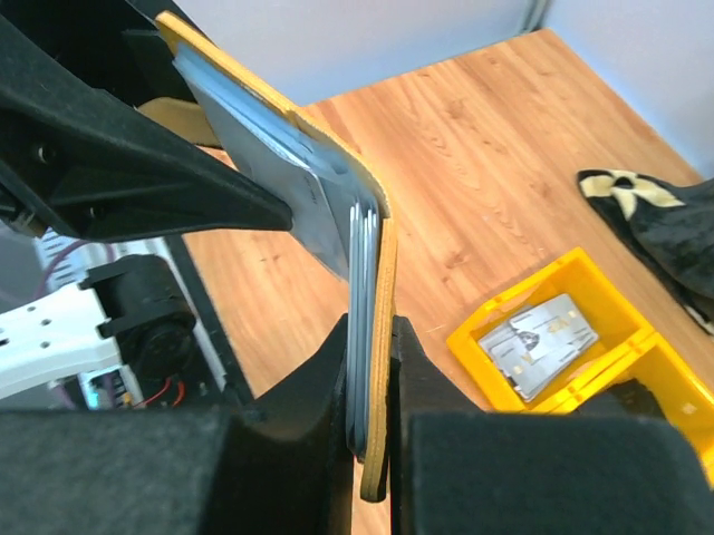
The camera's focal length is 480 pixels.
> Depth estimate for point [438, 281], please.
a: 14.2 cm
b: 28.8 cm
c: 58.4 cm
c: 58.4 cm
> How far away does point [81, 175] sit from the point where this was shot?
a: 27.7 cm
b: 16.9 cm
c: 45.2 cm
b: 16.9 cm
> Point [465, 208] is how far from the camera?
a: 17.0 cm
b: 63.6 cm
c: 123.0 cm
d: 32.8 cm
b: 63.6 cm
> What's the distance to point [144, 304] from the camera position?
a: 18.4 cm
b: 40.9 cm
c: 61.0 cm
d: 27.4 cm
b: 40.9 cm
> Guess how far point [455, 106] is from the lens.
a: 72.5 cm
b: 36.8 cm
a: 72.5 cm
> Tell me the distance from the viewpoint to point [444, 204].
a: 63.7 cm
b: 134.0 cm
a: 63.7 cm
